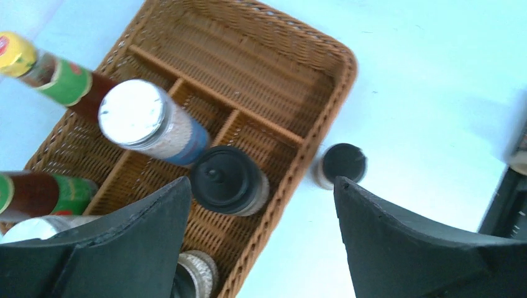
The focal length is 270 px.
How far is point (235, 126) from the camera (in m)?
0.33
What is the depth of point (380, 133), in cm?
35.1
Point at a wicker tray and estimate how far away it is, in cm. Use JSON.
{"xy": [258, 74], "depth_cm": 37.5}
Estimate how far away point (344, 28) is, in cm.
38.5
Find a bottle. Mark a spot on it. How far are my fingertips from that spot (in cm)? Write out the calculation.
Where the fingertips would meet: pixel (262, 181), depth ≈ 14.9 cm
Bottle: pixel (76, 87), depth ≈ 24.0 cm
Forward = object depth − fingertip depth = 24.0 − 14.9 = 9.1 cm
Right of the fingertips ≈ -17.0 cm
Down from the fingertips ≈ -7.5 cm
Total distance = √(forward² + right² + down²) = √(9.1² + (-17.0)² + (-7.5)²) = 20.7 cm
